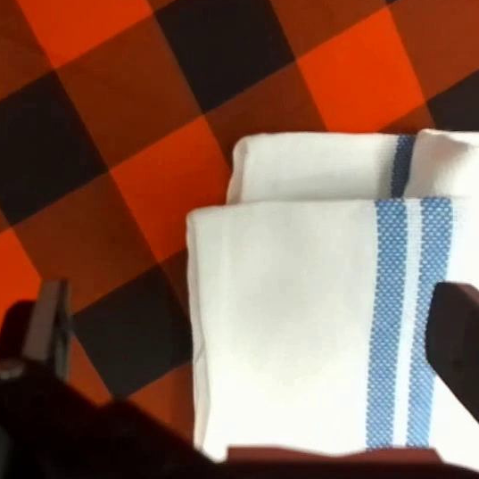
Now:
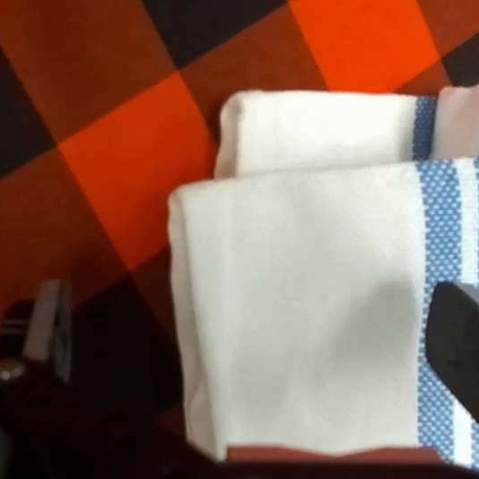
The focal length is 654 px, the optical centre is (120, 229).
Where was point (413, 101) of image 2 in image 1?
[395, 139]
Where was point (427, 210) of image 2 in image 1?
[380, 236]
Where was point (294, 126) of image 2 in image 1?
[292, 160]
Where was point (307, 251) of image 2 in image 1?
[286, 263]
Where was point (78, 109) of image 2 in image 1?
[125, 144]
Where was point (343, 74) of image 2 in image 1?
[340, 116]
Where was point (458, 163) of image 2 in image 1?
[407, 202]
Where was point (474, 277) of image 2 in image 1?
[414, 287]
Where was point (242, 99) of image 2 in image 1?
[249, 141]
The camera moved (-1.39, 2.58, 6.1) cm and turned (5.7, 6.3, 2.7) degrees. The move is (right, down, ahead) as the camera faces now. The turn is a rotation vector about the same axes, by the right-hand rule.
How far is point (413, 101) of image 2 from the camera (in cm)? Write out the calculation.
In image 1: (395, 139)
Lens distortion: small
Corrected for the turn = (395, 139) rotated by (-5.7, -6.3, -2.7) degrees = (309, 196)
Disparity in x = 309 - 413 = -104 px
Pixels from centre = 309 - 120 = 189 px
Depth = (focal length * move right - pixels from centre * move ahead) / disparity = (654 * (-1.39) - 189 * 6.1) / (-104) = (-909.06 - 1152.9) / (-104) = -2061.96 / (-104) = 19.8 cm
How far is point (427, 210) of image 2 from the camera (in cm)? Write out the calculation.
In image 1: (380, 236)
Lens distortion: small
Corrected for the turn = (380, 236) rotated by (-5.7, -6.3, -2.7) degrees = (302, 290)
Disparity in x = 302 - 427 = -125 px
Pixels from centre = 302 - 120 = 182 px
Depth = (focal length * move right - pixels from centre * move ahead) / disparity = (654 * (-1.39) - 182 * 6.1) / (-125) = (-909.06 - 1110.2) / (-125) = -2019.26 / (-125) = 16.2 cm
